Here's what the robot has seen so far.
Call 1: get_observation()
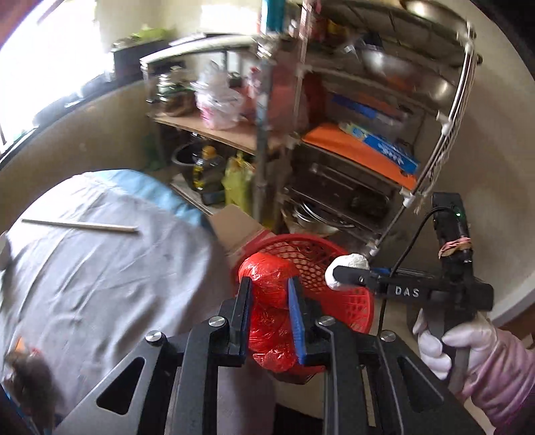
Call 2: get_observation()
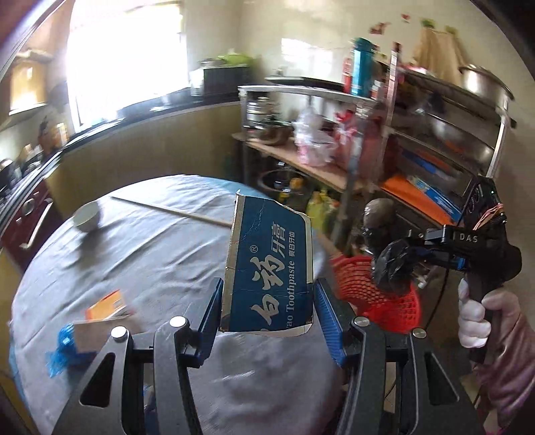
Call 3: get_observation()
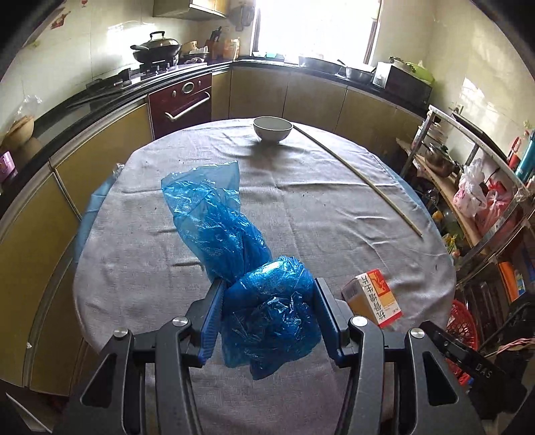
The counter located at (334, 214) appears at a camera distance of 0.397 metres.
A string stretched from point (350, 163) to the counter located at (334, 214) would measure 0.250 metres.
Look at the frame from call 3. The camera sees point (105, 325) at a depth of 0.202 metres.
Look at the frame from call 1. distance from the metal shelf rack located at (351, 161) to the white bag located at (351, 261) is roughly 0.284 metres
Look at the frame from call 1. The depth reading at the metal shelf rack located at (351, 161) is 0.409 metres.
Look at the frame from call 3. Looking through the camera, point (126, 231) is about 0.309 metres away.
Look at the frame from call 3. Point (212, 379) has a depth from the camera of 0.193 metres.
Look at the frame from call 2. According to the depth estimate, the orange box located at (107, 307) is 0.236 metres from the camera.
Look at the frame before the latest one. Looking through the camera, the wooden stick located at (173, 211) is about 0.493 metres away.
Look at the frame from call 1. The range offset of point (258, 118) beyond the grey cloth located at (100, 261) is 0.179 metres.
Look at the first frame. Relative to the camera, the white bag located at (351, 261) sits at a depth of 0.216 metres.
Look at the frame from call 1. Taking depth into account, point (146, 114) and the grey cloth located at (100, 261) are 1.299 metres apart.
